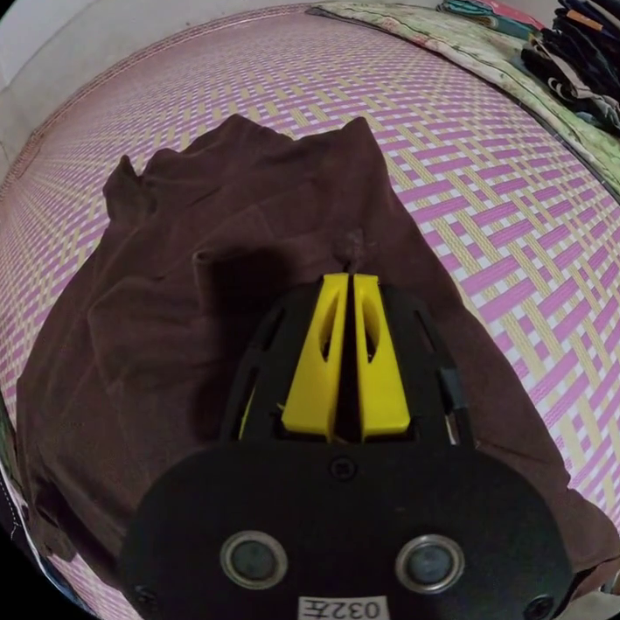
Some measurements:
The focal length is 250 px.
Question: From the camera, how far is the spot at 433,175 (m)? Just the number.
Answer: 0.205

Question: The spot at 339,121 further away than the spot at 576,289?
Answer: Yes

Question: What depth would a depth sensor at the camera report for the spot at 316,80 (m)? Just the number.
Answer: 0.312

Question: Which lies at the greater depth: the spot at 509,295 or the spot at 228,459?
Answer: spot at 509,295

